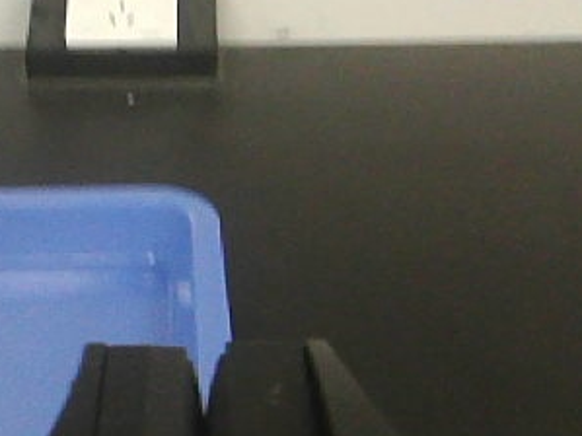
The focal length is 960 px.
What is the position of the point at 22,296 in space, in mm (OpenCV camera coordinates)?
(-129, 38, 456)

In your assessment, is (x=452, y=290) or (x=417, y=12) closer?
(x=452, y=290)

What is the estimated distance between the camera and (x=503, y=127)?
0.656m

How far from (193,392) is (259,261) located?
0.389 metres

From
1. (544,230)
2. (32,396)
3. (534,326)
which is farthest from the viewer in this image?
(544,230)

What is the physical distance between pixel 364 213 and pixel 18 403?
0.231 m

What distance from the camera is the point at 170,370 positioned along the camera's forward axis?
10.7 centimetres

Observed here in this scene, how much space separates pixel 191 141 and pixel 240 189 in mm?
76

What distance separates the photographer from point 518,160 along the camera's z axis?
611 millimetres

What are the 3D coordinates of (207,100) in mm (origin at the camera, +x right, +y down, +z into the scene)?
(-60, -85, 686)

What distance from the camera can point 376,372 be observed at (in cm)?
41.9

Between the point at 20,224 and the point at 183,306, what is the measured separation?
0.101 m

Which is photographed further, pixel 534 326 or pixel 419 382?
pixel 534 326

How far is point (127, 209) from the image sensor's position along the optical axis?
48.2 cm

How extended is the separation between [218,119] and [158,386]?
559mm

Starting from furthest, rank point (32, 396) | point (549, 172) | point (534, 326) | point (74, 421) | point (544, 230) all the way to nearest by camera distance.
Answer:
point (549, 172)
point (544, 230)
point (534, 326)
point (32, 396)
point (74, 421)

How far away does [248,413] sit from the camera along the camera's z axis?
10.2cm

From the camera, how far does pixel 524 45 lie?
2.645 ft

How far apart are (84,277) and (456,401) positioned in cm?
18.8

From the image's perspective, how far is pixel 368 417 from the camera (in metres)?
0.101

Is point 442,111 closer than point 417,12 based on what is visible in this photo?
Yes

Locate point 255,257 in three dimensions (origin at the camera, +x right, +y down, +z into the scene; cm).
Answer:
(-1.8, 2.1, 49.7)

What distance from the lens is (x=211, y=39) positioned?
72.4 cm
